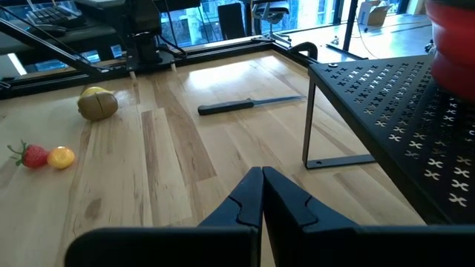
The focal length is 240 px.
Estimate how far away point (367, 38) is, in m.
3.769
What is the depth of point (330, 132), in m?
0.386
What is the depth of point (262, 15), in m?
3.225
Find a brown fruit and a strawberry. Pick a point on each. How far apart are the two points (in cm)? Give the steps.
Brown fruit: at (98, 104), depth ≈ 44.0 cm
Strawberry: at (33, 154), depth ≈ 34.4 cm
Gap in the image plane ≈ 9.1 cm
Depth gap = 44.0 - 34.4 = 9.6 cm
Total distance = √(gap in the image plane² + depth gap²) = √(9.1² + 9.6²) = 13.2 cm
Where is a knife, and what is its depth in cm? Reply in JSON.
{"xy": [206, 110], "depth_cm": 44.9}
